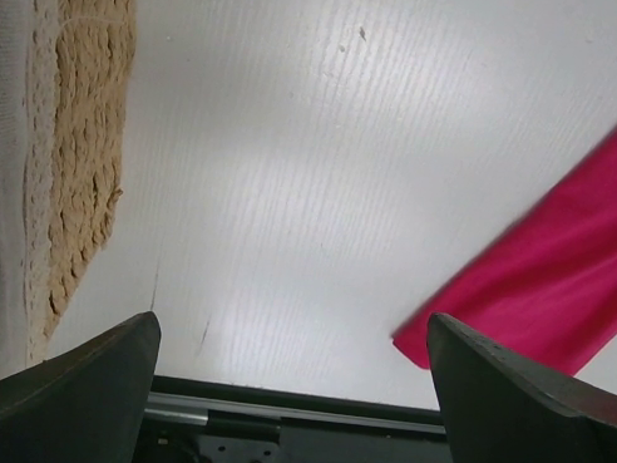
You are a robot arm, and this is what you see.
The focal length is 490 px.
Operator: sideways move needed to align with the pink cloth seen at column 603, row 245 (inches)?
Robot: 8.3 in to the right
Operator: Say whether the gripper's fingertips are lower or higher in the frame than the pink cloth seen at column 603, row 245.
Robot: lower
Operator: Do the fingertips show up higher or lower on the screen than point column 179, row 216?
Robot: lower
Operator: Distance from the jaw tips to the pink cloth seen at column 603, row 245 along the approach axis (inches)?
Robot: 5.5 in
